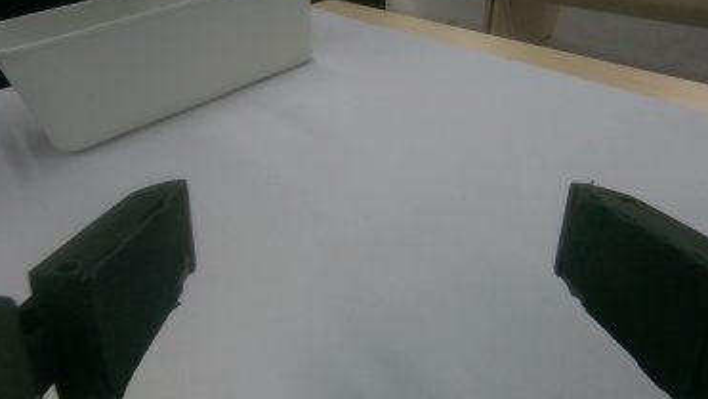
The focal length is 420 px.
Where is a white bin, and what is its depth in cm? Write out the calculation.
Location: (117, 60)
Endpoints: (18, 90), (311, 19)
Span in pixels = √((311 − 18)² + (90 − 19)²) = 301 px
Real span ≈ 25.9 cm
Distance from the camera = focal length × real span / span in pixels = 420 × 25.9 / 301 = 36.1 cm
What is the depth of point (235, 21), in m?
0.376
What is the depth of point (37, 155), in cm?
35.5
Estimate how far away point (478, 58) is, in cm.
42.5
